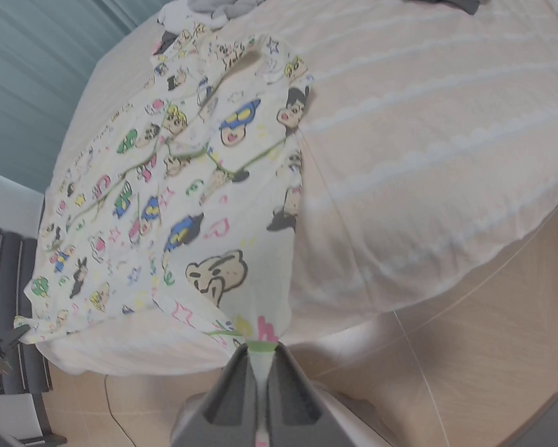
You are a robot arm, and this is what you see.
Tell me the depth offset from point [159, 183] to point [117, 139]. I need it in centimetres.
Answer:
7.3 centimetres.
How much distance separates the camera from point [416, 373], in centimetres?
Answer:
42.1 centimetres.
Depth to point [423, 193], please. I need it in centimetres.
Answer:
16.5 centimetres.
Can you tell me which is farther away, point [71, 314] or point [371, 128]?
Answer:
Point [71, 314].
Estimate the real-world distance between point [371, 128] and point [159, 183]. I need it in centimetres.
Answer:
25.0 centimetres.
